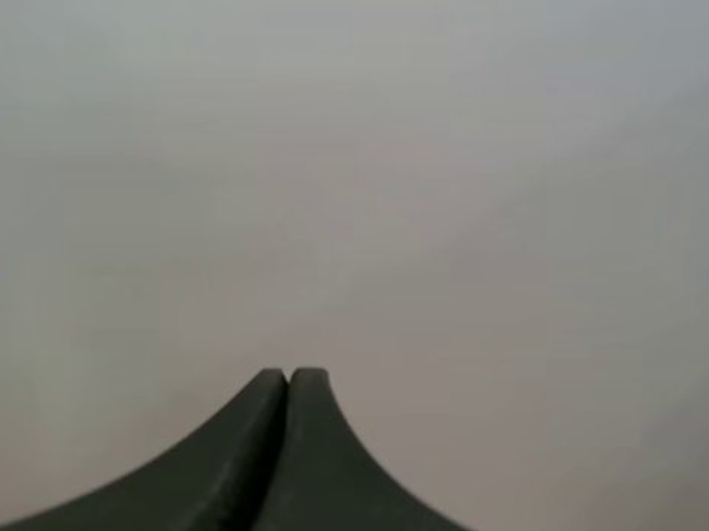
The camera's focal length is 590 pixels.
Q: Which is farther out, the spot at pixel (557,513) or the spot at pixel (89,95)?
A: The spot at pixel (557,513)
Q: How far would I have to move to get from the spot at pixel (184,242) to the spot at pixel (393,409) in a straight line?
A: 21.1cm
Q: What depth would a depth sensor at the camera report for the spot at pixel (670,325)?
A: 43.2cm
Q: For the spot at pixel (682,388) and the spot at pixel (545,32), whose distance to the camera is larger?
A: The spot at pixel (682,388)
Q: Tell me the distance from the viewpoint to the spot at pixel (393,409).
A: 47.6cm
